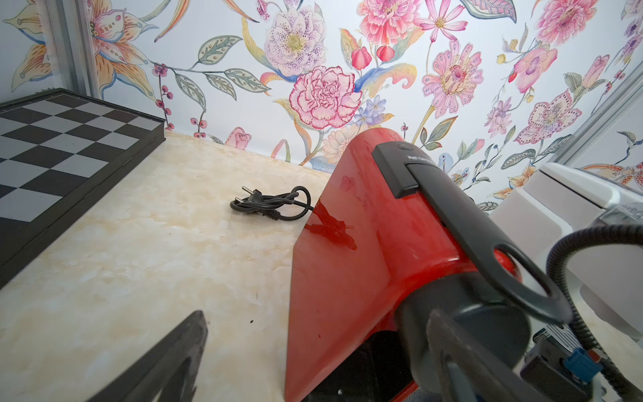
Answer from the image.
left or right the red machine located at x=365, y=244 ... right
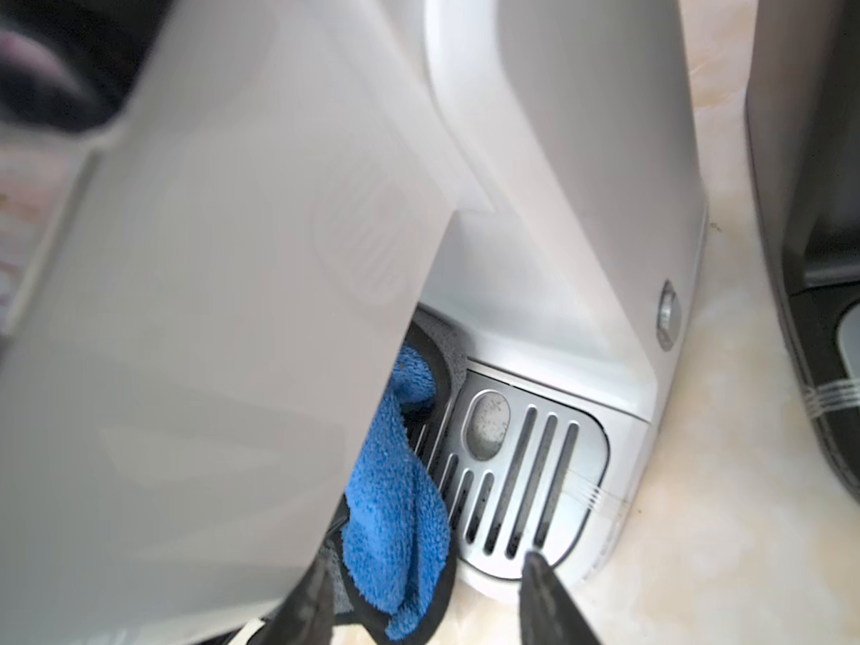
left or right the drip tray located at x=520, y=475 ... right
